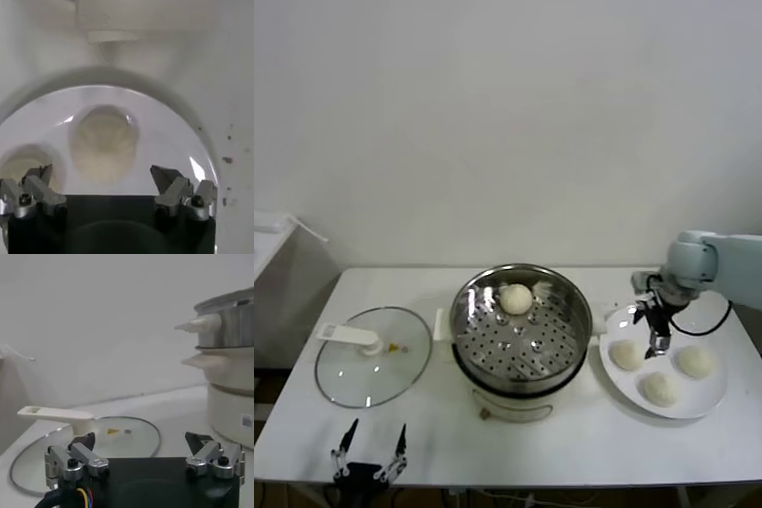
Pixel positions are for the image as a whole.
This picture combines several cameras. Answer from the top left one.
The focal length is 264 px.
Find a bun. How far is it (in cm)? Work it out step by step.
Location: (105, 140)
Endpoints: (78, 170), (129, 120)
Size in pixels = √((129 − 78)² + (170 − 120)²) = 71 px
Actual size ≈ 8.7 cm
Distance = focal length × actual size ÷ size in pixels = 264 × 8.7 ÷ 71 = 32.3 cm
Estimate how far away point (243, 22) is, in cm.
34.1
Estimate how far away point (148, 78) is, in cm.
33.0
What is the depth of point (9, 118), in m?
0.293
